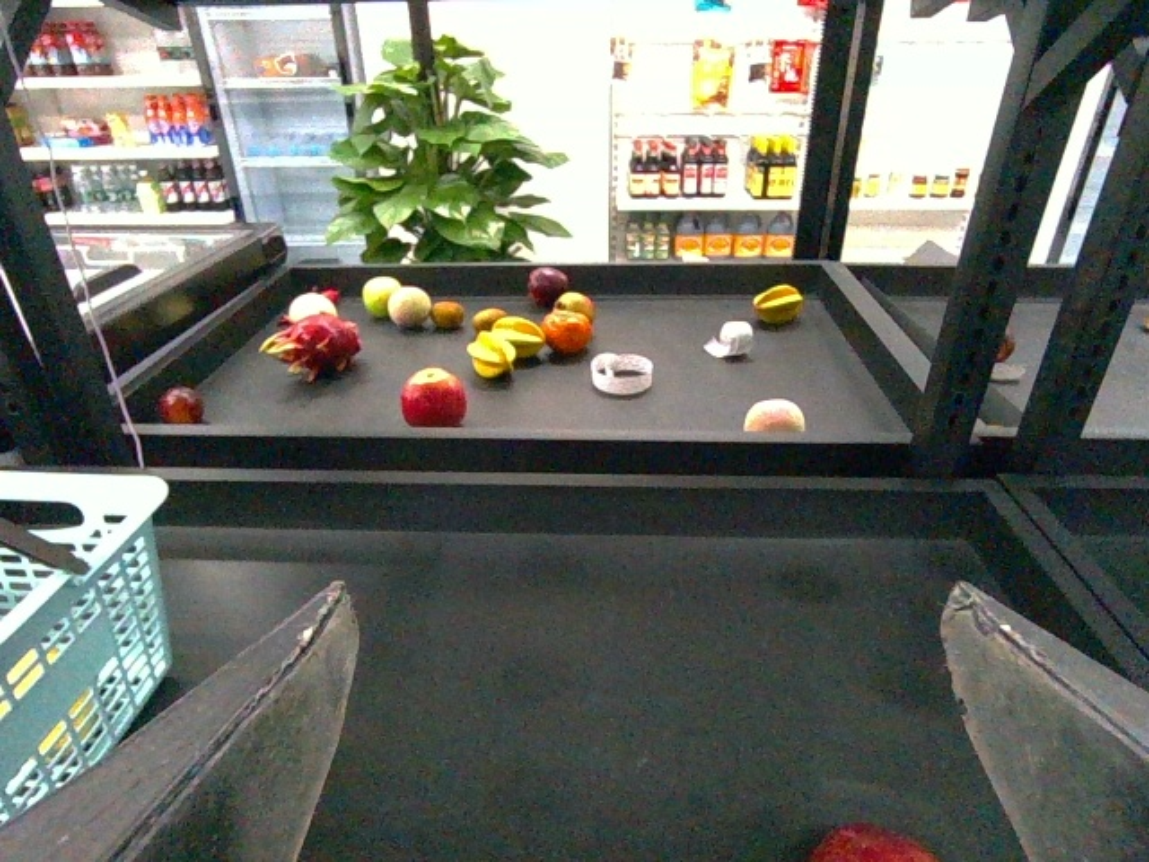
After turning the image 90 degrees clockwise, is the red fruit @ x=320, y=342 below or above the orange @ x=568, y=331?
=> above
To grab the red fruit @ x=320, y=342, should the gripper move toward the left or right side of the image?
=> left
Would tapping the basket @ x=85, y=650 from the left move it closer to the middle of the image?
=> yes
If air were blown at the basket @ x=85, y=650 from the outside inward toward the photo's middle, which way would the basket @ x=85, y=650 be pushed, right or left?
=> right
